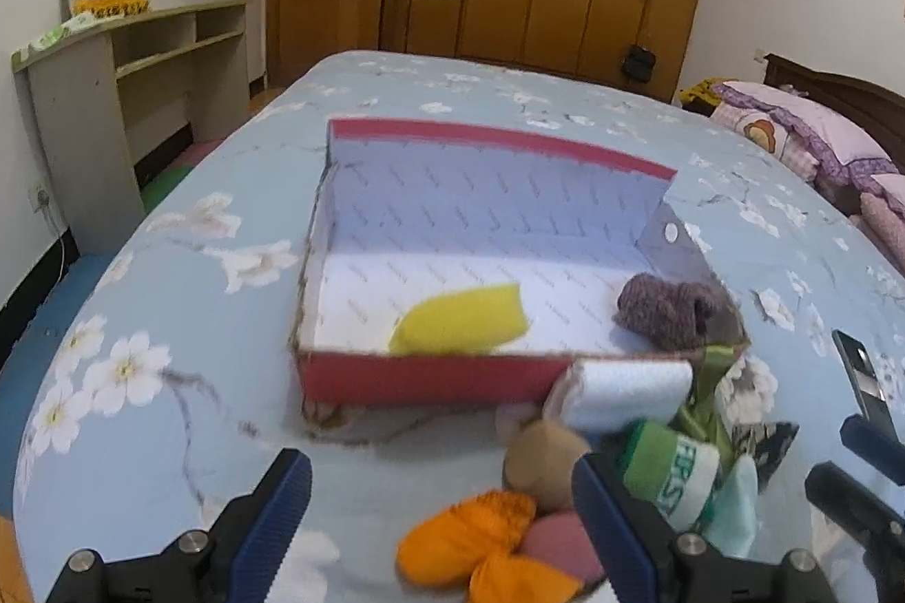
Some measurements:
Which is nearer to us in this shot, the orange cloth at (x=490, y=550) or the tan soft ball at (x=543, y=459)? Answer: The orange cloth sits closer.
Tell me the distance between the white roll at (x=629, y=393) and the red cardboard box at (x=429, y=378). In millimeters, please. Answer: Close to 99 millimeters.
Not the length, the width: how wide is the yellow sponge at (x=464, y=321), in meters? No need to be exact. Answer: That'd be about 0.03 meters.
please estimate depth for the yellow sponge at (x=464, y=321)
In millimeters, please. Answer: I'd estimate 182 millimeters.
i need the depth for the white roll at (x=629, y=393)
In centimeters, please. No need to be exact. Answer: I'd say 19 centimeters.
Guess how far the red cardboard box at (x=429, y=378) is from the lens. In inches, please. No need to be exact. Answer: That's 8 inches.
